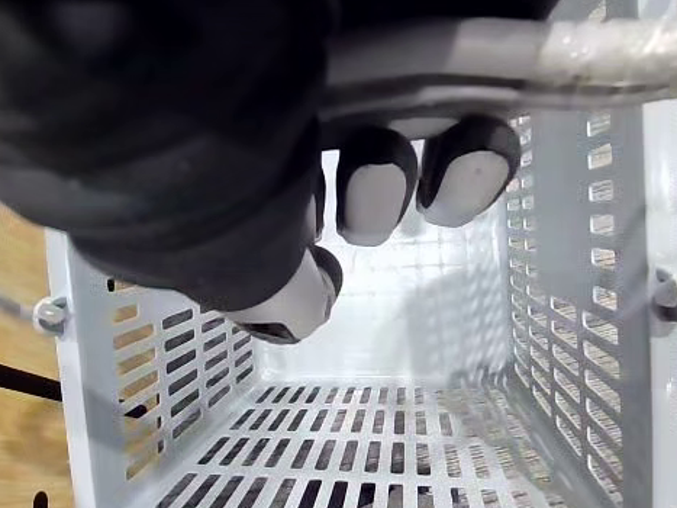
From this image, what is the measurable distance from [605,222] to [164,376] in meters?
0.260

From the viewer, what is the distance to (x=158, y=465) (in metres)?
0.267

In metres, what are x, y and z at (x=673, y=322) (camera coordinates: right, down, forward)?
(0.119, 0.025, 0.173)

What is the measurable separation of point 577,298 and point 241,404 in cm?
25.0

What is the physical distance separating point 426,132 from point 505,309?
33.2 cm

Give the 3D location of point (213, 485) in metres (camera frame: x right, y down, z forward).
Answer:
(-0.076, 0.141, 0.263)

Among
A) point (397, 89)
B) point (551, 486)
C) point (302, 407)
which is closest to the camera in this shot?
point (397, 89)

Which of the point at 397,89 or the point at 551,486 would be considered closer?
the point at 397,89

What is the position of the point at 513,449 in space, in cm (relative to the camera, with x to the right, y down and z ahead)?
(10.5, 11.9, 28.5)

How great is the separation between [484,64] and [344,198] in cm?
4.1

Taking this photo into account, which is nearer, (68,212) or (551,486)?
(68,212)

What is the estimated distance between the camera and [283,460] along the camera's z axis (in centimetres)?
28.3

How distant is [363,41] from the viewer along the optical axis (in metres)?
0.062

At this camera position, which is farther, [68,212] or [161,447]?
[161,447]

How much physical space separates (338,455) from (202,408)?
0.344ft

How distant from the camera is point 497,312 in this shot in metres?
0.389

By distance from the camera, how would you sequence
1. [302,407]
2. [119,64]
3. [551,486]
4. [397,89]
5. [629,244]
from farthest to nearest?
[302,407]
[551,486]
[629,244]
[397,89]
[119,64]

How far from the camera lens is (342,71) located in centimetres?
6.2

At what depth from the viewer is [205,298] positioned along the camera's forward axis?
0.076 meters

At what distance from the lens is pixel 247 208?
2.36 inches

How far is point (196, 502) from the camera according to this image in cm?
24.9

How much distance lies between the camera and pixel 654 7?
0.160 metres

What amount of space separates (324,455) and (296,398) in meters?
0.082
